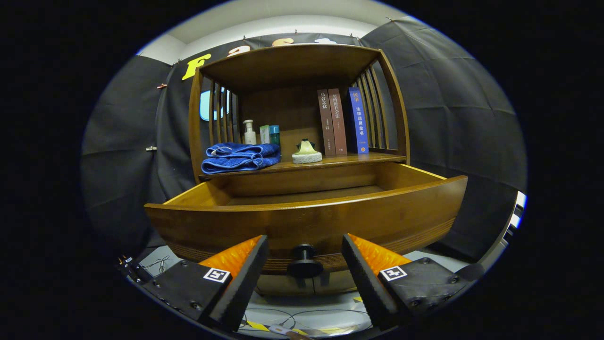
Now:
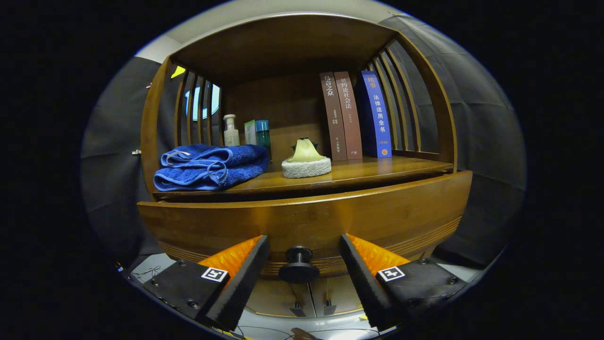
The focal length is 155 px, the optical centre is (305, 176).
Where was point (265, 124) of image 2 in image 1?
[276, 128]
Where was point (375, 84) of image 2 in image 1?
[358, 98]
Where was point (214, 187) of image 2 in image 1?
[253, 168]
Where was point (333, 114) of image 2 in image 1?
[326, 123]
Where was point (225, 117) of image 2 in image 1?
[245, 121]
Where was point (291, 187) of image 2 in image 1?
[297, 167]
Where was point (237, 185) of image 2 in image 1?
[266, 167]
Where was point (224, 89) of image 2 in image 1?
[241, 97]
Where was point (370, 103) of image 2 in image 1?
[353, 113]
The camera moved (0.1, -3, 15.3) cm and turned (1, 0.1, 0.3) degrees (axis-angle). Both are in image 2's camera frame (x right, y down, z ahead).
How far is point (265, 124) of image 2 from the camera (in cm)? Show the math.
In image 1: (276, 128)
Lens distortion: too large to triangulate
Depth ≈ 38.0 cm
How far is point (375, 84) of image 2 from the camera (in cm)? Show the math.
In image 1: (358, 98)
Lens distortion: too large to triangulate
Depth ≈ 29.0 cm
